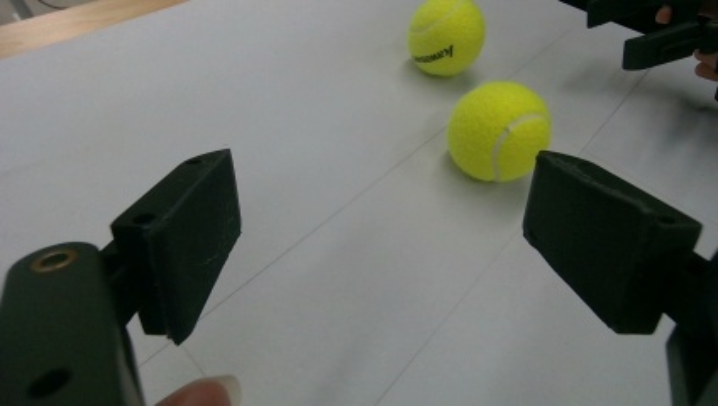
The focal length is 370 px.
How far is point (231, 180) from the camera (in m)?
0.096
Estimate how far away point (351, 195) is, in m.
0.248
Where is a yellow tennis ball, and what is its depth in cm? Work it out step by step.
Position in the image: (444, 38)
Edge pixels: (408, 38), (483, 38)
Span in pixels = 483 - 408 = 75 px
Real span: about 6.1 cm
Depth = focal length * real span / span in pixels = 370 * 6.1 / 75 = 30.1 cm
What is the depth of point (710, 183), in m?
0.289
